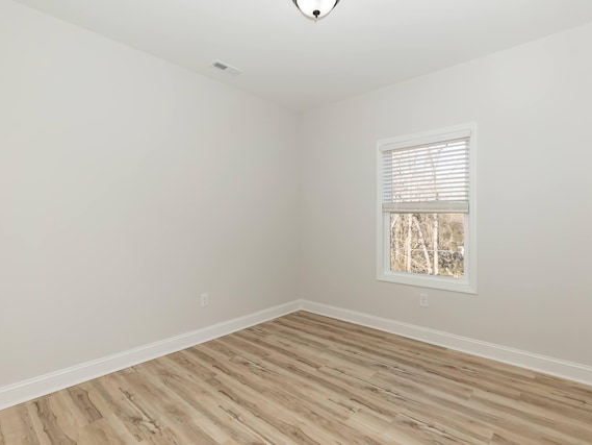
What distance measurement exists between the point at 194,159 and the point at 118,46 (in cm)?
111

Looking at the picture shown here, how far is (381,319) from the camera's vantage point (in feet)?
11.6

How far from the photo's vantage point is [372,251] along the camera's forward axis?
3.61 meters

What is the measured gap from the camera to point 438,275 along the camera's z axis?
10.6ft

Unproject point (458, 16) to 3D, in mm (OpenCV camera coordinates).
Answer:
(1194, -1515, 2300)

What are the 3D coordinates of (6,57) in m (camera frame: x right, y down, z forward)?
(-1.97, -1.12, 2.13)

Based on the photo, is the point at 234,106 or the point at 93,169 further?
the point at 234,106

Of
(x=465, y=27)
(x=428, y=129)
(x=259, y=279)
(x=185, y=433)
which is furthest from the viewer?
(x=259, y=279)

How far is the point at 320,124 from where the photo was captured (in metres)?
4.13

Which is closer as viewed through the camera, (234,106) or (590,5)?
(590,5)

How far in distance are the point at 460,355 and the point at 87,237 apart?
3.37 metres

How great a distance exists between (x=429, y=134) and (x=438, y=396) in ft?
7.70

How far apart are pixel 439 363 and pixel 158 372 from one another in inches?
94.1

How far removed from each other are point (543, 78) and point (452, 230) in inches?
57.6

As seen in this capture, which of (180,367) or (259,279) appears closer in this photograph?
(180,367)

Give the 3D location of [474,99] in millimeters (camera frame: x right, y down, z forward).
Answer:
(1661, -1139, 2903)

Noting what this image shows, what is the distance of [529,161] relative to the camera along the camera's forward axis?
104 inches

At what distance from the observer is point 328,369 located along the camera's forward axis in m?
2.63

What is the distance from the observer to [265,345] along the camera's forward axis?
123 inches

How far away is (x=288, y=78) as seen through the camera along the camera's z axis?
3.32 m

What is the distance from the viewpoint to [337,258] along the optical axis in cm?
397

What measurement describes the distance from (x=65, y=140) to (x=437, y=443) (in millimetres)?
3222

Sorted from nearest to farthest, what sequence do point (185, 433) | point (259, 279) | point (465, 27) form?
point (185, 433) < point (465, 27) < point (259, 279)
